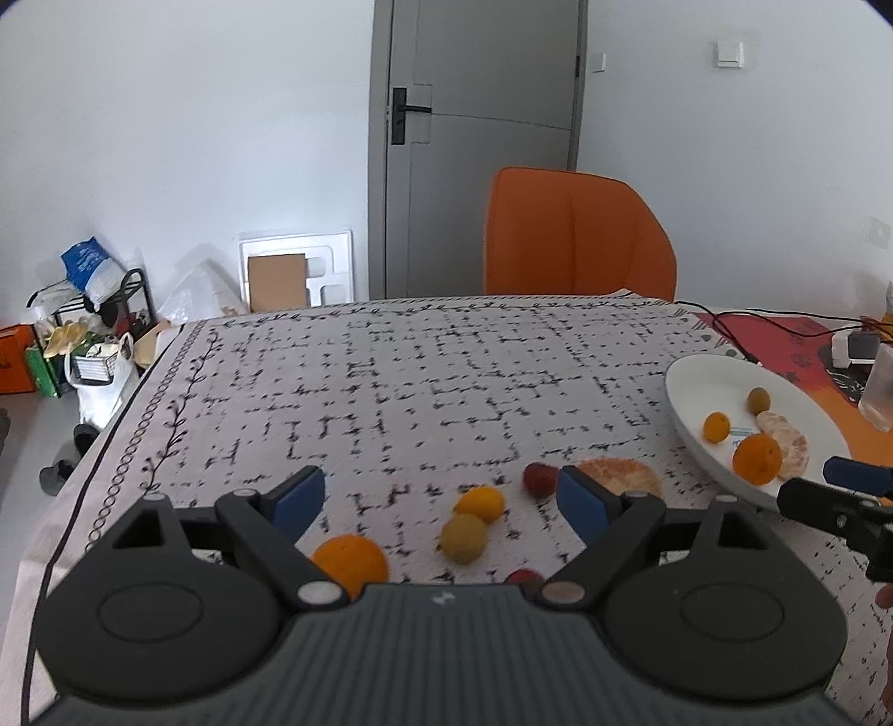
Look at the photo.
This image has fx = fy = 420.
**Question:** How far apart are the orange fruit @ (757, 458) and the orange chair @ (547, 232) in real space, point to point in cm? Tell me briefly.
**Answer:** Approximately 61.9 cm.

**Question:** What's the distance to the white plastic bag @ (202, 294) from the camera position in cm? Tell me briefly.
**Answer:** Estimated at 136.8 cm.

